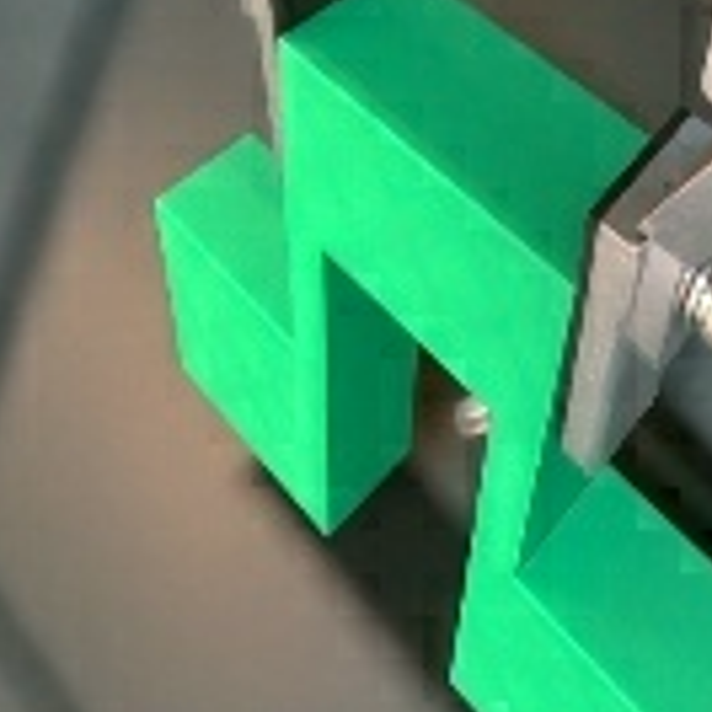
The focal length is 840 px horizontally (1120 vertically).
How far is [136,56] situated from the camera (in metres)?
0.331

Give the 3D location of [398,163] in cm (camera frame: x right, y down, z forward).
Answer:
(0.7, -2.3, 13.6)

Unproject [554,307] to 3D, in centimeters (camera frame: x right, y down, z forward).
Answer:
(2.9, -0.5, 12.1)

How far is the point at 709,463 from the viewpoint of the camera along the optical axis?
0.726 feet

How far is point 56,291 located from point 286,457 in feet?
0.599

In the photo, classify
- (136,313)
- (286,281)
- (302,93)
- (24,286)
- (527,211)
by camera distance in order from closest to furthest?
1. (527,211)
2. (302,93)
3. (286,281)
4. (136,313)
5. (24,286)

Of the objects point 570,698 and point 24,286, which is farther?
point 24,286

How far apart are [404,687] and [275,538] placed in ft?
0.204

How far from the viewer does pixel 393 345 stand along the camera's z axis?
197mm

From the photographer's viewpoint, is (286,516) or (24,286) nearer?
(286,516)

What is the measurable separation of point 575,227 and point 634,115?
0.430ft

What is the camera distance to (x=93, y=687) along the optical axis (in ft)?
1.151

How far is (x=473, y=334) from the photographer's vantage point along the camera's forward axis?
138mm

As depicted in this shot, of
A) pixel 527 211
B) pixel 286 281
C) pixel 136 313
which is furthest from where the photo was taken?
pixel 136 313

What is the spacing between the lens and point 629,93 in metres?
0.240

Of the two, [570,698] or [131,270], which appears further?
[131,270]

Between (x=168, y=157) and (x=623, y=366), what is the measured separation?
240 mm

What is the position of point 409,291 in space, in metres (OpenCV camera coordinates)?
(0.010, -0.008, 0.147)

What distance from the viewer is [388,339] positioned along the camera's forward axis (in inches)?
7.67

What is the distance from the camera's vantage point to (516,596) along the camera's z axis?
159mm

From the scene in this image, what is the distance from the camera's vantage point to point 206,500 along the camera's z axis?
0.319 m

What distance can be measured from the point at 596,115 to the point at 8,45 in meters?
0.265

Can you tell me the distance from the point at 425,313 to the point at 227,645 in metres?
0.200
